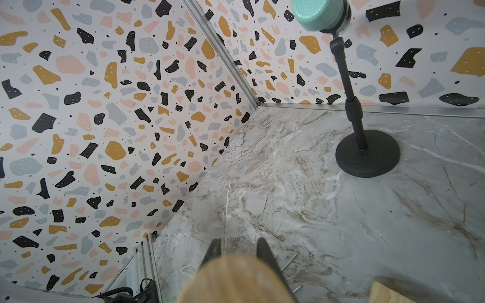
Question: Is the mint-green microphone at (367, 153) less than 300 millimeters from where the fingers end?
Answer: No

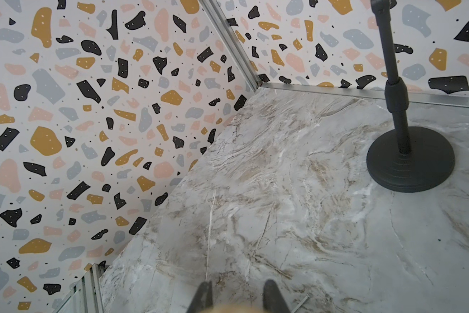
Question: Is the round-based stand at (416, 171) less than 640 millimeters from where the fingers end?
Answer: Yes

